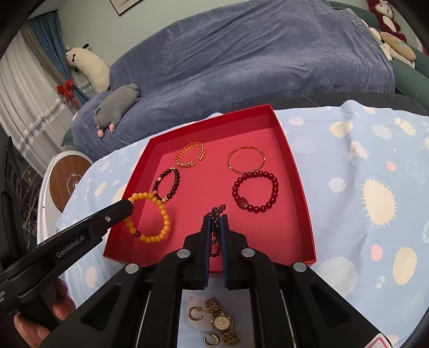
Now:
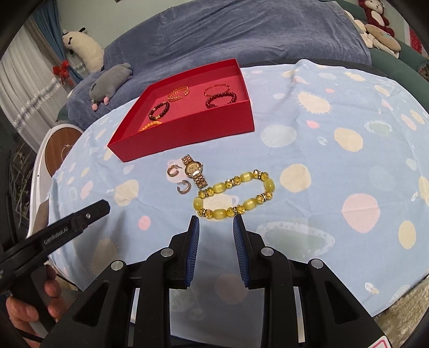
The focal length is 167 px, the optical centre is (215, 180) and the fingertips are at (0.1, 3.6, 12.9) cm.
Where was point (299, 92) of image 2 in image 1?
[363, 183]
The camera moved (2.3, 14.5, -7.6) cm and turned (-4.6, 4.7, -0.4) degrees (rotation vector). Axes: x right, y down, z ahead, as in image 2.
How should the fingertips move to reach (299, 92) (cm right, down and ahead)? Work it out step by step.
In image 1: (363, 183)
Lens distortion: too large to triangulate
Depth by eye ~ 23.3 cm
Right of the camera ~ 14.5 cm
Down from the camera ~ -15.2 cm
Offset = (right, down, depth) - fingertips = (14.5, -15.2, 23.3) - (0.1, 3.6, 12.9) = (14.4, -18.8, 10.4) cm
Between the fingers? no
